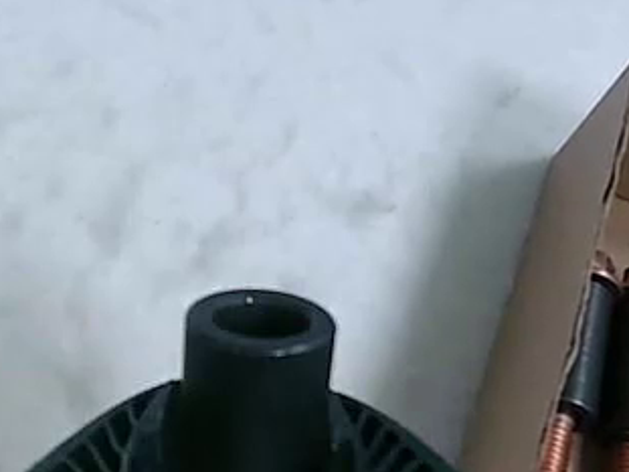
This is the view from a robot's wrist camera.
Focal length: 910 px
> Please compute the straight-line distance between point (411,391) and point (571,464). Report lengths in inches. Digits only.
1.6
> Please compute the straight-line distance between point (559,1) and point (498,306). Report lengths in inches. Digits only.
4.8
> Please compute the straight-line distance between point (3,92) and point (530,347). Report lengths in inches. Digits only.
5.9
